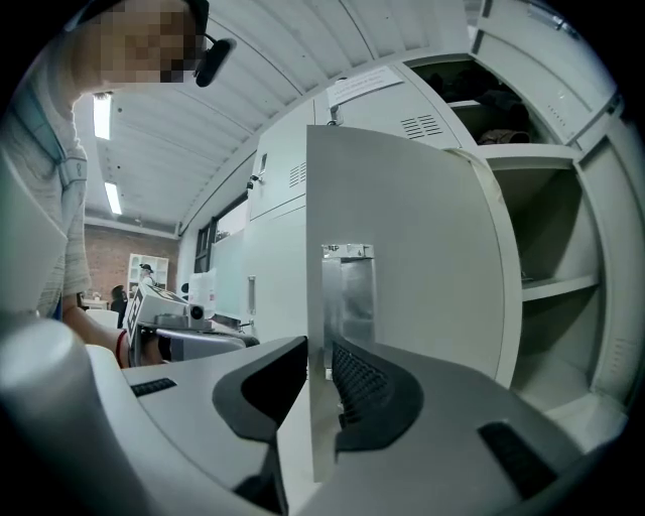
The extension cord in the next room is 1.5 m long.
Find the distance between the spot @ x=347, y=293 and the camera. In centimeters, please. 11.1
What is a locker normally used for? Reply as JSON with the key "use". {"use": "storing belongings"}
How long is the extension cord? 1.5 m long.
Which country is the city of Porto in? Porto is in Portugal.
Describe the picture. A fisheye view shows a gripper in front of pale metal cabinets with some doors open, with a person standing at the left in a room with a brick wall.
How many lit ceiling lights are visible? Two lit ceiling lights are visible.
